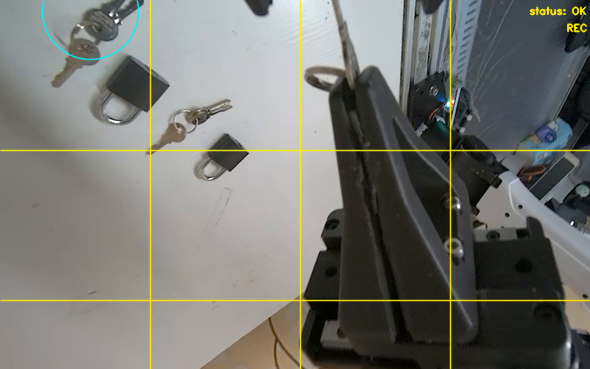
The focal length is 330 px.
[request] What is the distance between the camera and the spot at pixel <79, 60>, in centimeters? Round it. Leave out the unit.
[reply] 25
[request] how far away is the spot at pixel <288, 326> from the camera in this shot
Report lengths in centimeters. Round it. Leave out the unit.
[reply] 71
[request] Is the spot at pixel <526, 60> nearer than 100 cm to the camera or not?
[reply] yes
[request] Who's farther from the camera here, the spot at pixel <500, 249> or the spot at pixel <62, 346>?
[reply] spot at pixel <62, 346>
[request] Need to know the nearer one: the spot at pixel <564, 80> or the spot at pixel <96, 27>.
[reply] spot at pixel <96, 27>
